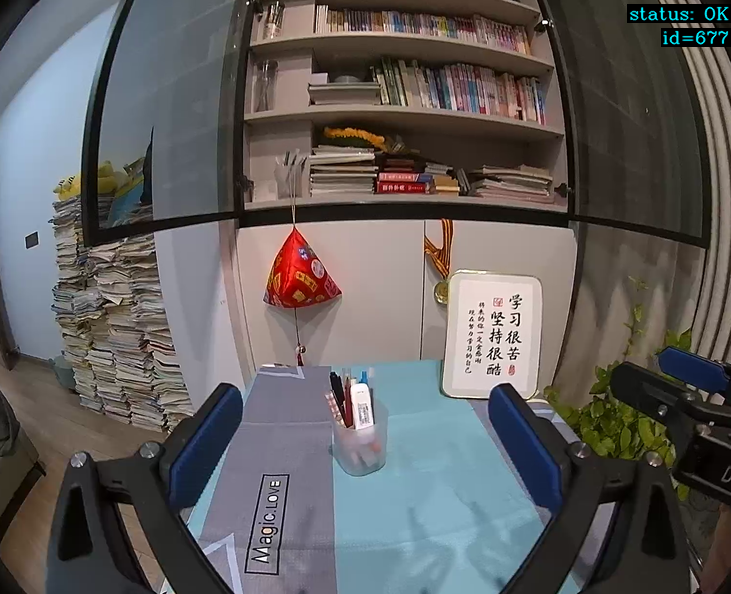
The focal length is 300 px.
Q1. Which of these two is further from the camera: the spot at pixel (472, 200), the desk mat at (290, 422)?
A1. The spot at pixel (472, 200)

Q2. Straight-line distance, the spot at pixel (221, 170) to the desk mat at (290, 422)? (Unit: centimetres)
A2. 63.3 centimetres

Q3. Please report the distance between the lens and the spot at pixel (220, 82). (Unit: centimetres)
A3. 57.6 centimetres

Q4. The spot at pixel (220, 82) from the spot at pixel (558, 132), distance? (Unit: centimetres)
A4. 102.8 centimetres

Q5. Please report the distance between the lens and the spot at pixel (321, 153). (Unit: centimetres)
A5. 79.5 centimetres

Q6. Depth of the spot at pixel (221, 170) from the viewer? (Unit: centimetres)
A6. 66.7 centimetres

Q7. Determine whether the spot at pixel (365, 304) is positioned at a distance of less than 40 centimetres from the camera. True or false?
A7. False

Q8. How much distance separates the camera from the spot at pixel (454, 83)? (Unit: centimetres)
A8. 78.4 centimetres

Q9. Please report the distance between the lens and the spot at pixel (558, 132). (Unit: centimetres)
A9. 71.4 centimetres

